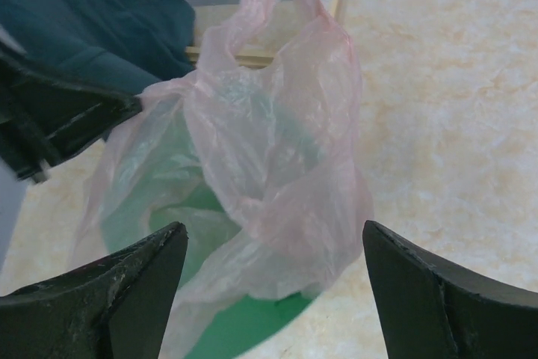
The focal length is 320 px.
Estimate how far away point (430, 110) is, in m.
0.499
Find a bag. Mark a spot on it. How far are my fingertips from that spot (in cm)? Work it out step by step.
Where the fingertips would meet: at (274, 226), depth: about 14.9 cm
Bag: at (287, 150), depth: about 23.4 cm
Forward = object depth - fingertip depth = 23.4 - 14.9 = 8.5 cm
Right of the fingertips: about 0.7 cm
Down from the fingertips: about -4.3 cm
Straight-line distance = sqrt(forward^2 + right^2 + down^2) = sqrt(8.5^2 + 0.7^2 + (-4.3)^2) = 9.6 cm
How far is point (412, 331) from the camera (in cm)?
9.5
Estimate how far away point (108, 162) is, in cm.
27.1
